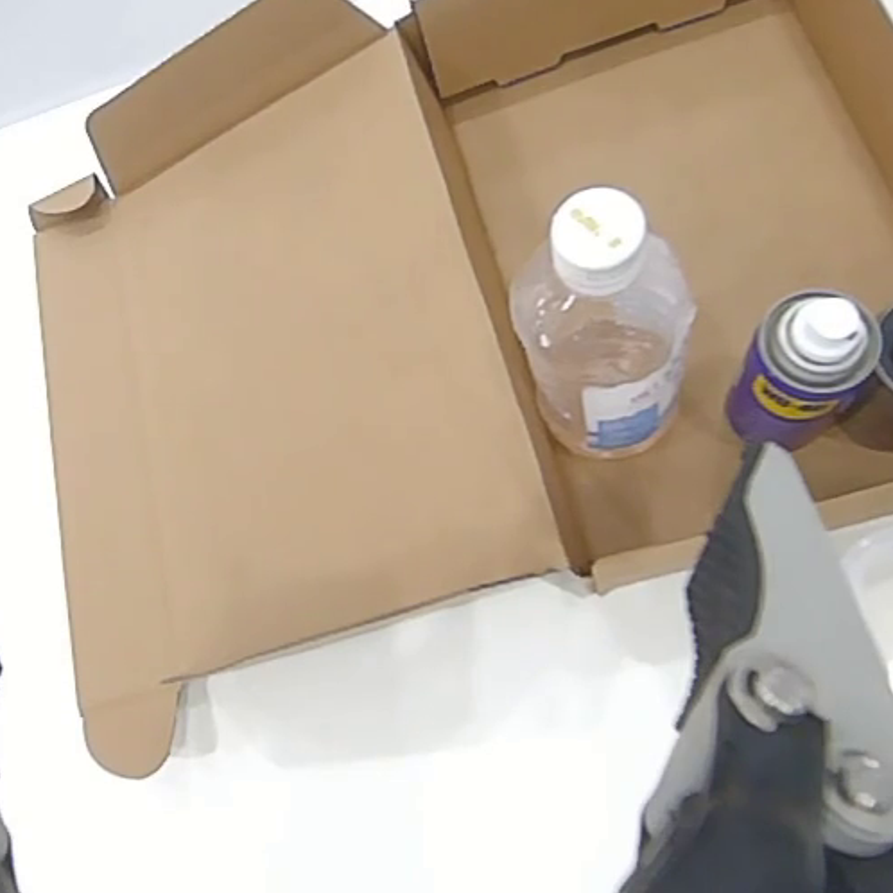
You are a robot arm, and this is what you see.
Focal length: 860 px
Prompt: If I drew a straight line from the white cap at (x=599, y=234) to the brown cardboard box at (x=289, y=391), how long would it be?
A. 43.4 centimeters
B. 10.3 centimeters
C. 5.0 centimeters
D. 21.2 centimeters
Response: D

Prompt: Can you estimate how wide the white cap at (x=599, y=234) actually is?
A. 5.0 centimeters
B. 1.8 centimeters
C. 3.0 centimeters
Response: C

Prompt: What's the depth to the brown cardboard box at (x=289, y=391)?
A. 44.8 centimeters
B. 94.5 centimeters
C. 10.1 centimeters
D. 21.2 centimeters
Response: A

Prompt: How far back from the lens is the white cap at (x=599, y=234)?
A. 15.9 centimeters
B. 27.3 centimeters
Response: B

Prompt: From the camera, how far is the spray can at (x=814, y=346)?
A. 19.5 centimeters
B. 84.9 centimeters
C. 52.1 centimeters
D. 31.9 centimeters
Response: D

